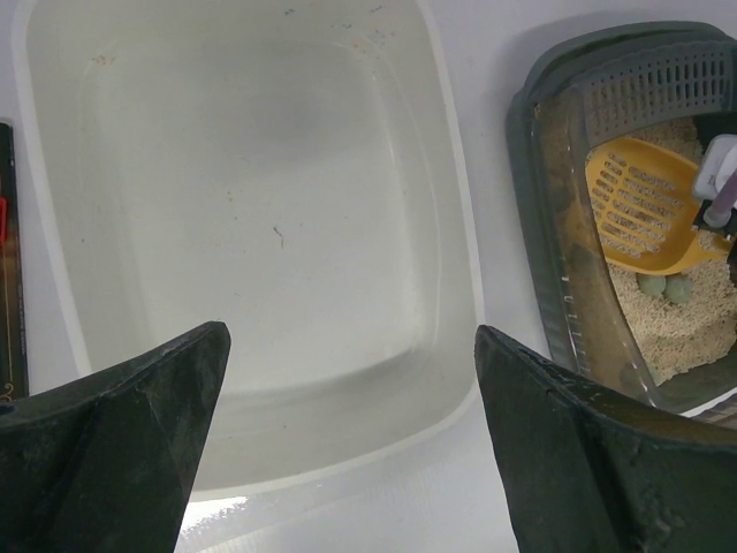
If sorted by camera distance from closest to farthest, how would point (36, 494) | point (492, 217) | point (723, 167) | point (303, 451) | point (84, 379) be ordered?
point (36, 494), point (84, 379), point (723, 167), point (303, 451), point (492, 217)

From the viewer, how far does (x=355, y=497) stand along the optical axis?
0.405 m

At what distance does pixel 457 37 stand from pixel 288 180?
0.680 feet

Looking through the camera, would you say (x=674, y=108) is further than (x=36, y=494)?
Yes

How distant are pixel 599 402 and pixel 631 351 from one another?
1.061ft

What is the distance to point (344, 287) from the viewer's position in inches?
15.50

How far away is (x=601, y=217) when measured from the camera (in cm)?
40.5

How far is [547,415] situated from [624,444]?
0.025 meters

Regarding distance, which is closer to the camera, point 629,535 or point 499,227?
point 629,535

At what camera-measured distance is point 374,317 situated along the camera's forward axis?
1.318 ft

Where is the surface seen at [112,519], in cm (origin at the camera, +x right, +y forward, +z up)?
(-4.9, 8.5, -4.6)

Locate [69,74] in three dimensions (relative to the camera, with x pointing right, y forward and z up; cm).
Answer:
(-20.7, 31.0, 14.3)

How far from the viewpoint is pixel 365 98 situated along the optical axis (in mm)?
392

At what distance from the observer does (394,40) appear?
0.359m

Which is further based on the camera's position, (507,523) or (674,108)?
(507,523)

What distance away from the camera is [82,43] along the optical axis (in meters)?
0.311

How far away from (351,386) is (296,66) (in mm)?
277

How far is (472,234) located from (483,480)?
0.253 meters

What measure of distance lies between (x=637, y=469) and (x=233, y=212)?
34.6 centimetres

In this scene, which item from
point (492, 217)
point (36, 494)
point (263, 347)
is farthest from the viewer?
point (492, 217)

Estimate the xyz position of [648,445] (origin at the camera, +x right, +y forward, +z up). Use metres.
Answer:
(0.039, 0.062, -0.023)

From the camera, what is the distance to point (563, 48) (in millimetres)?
369

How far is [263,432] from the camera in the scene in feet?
1.194
